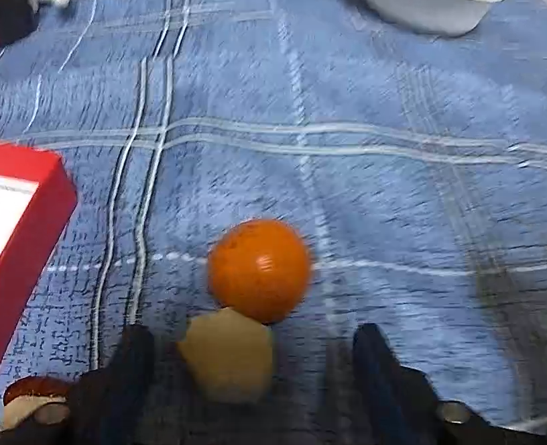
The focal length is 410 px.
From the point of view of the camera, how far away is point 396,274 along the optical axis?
0.515ft

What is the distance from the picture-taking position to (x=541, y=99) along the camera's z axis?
26.2cm

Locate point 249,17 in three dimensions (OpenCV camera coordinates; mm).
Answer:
(-17, -156, 288)

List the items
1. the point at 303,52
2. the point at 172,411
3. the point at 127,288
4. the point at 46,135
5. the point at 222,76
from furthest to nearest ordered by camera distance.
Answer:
the point at 303,52 → the point at 222,76 → the point at 46,135 → the point at 127,288 → the point at 172,411

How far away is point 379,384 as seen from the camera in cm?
9.2

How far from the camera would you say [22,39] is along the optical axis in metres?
0.276

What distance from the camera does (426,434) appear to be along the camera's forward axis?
0.233ft

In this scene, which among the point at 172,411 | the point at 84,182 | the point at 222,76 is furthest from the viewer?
the point at 222,76

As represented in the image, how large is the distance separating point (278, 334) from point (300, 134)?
10.6 centimetres

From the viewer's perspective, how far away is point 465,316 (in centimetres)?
14.6

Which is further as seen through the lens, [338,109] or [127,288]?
[338,109]

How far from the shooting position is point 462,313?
0.147 meters

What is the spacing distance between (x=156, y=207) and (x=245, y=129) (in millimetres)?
63

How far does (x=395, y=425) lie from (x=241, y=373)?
51 mm

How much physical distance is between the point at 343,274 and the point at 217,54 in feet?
0.561

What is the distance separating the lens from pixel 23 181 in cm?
16.1

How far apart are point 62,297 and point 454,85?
0.863 ft

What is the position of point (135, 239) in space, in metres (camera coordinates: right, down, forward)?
(-0.054, 0.007, 0.157)

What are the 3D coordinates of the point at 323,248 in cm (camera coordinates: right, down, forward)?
(2.0, 1.0, 16.2)

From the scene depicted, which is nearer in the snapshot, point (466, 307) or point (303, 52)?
point (466, 307)

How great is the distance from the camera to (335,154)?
197mm

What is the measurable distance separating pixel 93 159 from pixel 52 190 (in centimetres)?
4.3

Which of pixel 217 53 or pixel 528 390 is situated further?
pixel 217 53
